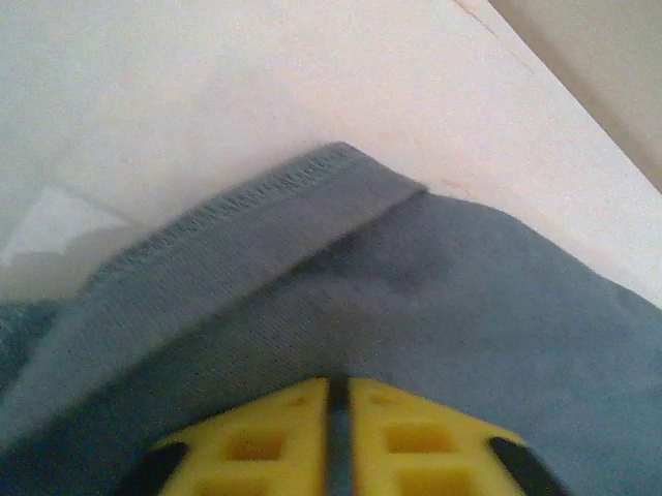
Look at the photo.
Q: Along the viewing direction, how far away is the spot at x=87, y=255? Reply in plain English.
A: I'd estimate 7.3 centimeters.
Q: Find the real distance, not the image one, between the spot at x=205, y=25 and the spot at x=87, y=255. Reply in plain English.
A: Approximately 5.3 centimeters.
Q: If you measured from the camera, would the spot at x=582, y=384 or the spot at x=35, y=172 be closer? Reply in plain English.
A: The spot at x=35, y=172 is closer.
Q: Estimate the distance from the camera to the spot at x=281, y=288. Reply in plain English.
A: Roughly 8.7 centimeters from the viewpoint.
